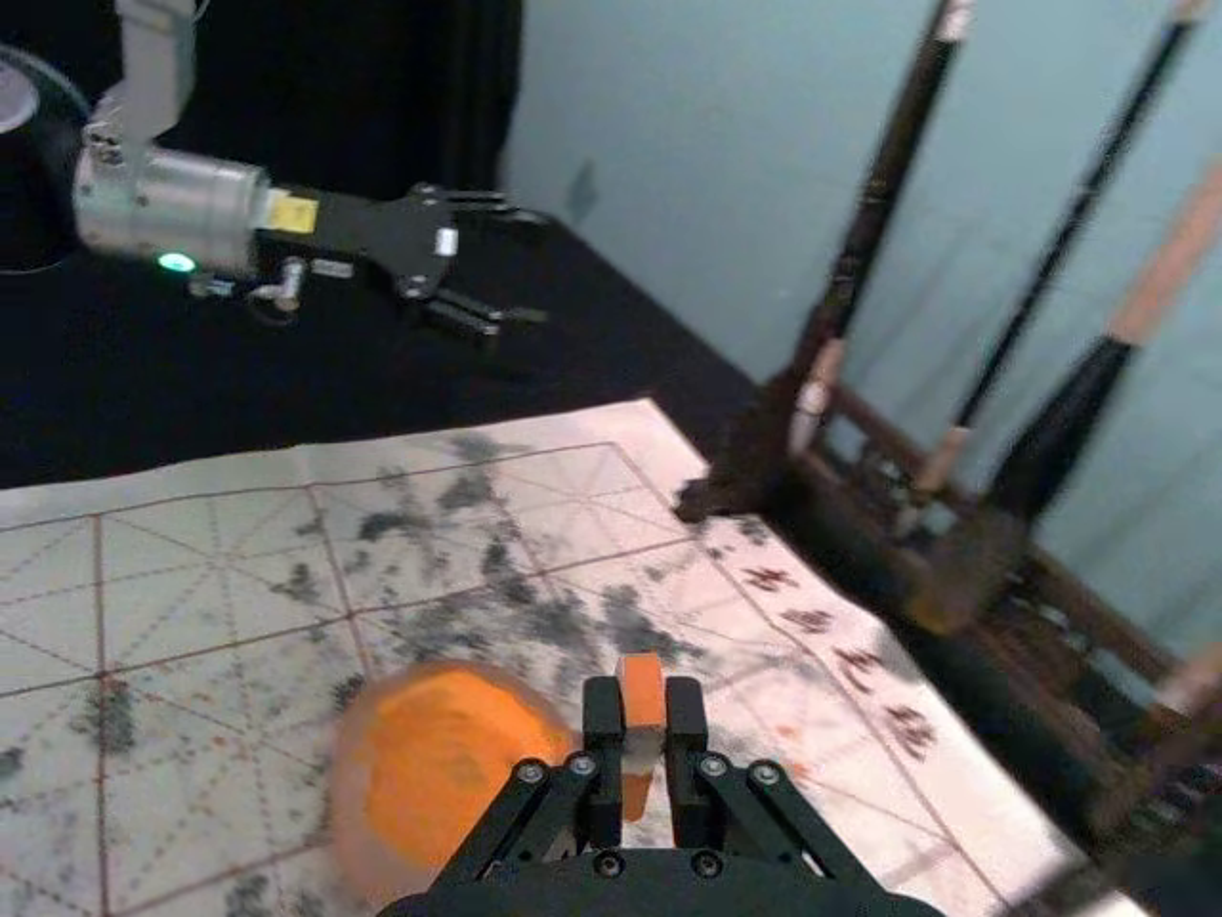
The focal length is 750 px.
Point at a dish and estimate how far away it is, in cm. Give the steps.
Pixel: (443, 770)
Edge pixels: (332, 843), (512, 678)
Size in the image = sqrt((512 - 332)^2 + (843 - 678)^2) = 244 px
Real size: about 8.9 cm
Depth = focal length * real size / size in the image = 750 * 8.9 / 244 = 27.4 cm
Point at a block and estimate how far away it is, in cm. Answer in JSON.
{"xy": [644, 723], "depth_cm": 14.7}
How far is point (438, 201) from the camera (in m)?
0.402
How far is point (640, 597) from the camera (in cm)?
39.2
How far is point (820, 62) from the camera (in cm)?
51.1
